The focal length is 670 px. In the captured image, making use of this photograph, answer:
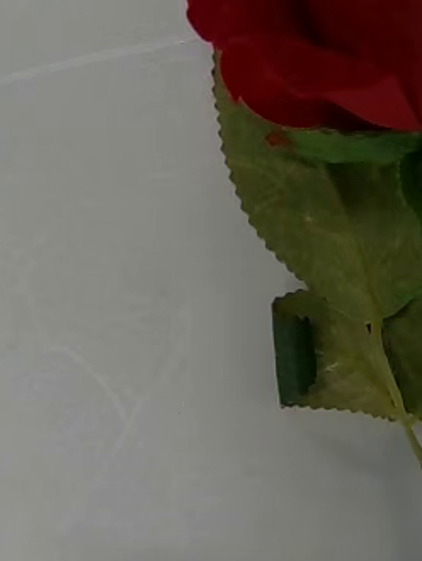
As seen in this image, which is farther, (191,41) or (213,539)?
(213,539)

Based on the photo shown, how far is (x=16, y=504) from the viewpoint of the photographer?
0.19 meters

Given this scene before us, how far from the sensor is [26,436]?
7.32 inches

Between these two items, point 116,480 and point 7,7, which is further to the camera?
point 116,480

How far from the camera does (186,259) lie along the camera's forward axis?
0.17 m

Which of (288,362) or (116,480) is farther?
(116,480)

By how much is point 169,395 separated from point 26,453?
4.8 cm

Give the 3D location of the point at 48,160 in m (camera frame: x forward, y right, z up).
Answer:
(0.164, -0.040, 0.029)

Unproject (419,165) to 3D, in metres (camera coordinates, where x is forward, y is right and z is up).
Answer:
(0.116, 0.035, 0.019)

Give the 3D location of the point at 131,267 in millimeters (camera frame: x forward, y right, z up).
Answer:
(168, -20, 3)

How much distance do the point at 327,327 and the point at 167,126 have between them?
5.9 centimetres

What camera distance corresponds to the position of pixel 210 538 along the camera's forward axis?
18.7 centimetres

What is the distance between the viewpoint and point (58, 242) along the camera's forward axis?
0.554ft

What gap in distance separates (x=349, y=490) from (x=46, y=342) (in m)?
0.09

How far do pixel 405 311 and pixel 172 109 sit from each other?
0.07m

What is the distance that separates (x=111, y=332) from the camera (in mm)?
174

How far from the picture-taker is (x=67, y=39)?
156mm

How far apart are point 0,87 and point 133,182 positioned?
0.04 m

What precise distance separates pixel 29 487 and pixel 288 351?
0.09 m

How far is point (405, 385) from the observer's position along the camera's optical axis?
0.483ft

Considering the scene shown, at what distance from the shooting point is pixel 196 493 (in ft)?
0.60
